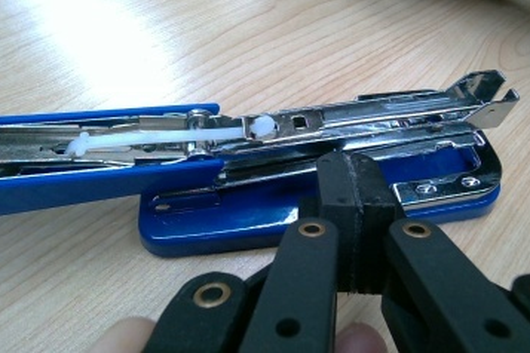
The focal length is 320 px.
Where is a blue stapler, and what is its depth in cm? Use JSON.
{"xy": [218, 169], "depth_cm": 9.5}
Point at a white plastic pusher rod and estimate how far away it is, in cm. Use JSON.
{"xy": [88, 141], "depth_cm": 9.2}
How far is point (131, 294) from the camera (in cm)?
10.2
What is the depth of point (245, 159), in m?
0.101
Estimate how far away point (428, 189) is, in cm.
11.4
